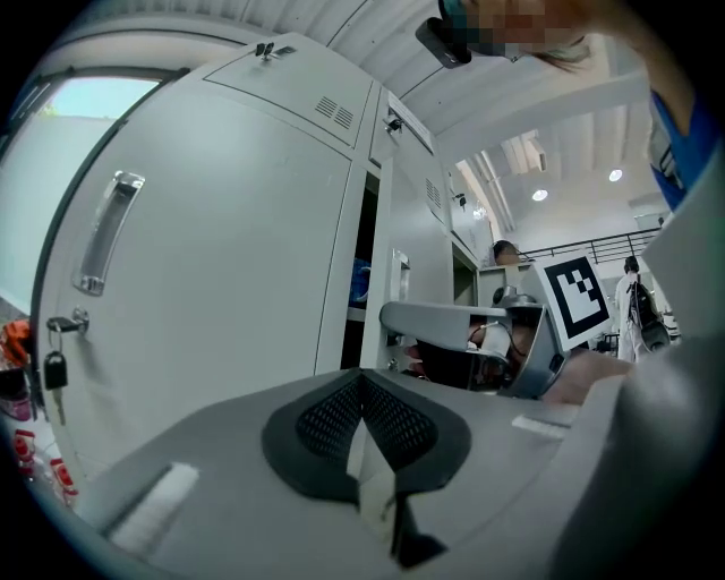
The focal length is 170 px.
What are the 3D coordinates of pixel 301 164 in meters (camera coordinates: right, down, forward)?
(-0.073, -0.148, 0.175)

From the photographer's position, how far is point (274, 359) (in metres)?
0.140

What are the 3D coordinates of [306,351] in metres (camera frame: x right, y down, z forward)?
(-0.056, 0.064, 0.159)

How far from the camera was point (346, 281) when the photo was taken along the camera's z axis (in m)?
0.198

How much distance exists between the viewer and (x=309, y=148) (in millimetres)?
182

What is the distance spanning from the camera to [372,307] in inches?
6.37

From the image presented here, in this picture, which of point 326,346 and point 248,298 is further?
point 326,346

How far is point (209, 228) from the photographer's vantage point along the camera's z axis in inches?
4.49

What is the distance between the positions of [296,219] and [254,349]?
0.134 metres

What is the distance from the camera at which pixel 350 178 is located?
0.722ft

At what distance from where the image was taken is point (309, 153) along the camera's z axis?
0.598 ft

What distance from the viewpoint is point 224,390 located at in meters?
0.108

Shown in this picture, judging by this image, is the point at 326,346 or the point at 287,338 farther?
the point at 326,346

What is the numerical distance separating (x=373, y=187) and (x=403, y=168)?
0.110m

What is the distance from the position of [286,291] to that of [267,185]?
113mm

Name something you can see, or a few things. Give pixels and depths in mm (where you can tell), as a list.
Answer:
- closed locker door (227, 261): 123 mm
- padlock (51, 369)
- dark open locker (361, 261): 294 mm

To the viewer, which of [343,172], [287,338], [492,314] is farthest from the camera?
[343,172]

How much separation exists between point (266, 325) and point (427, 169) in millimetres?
507
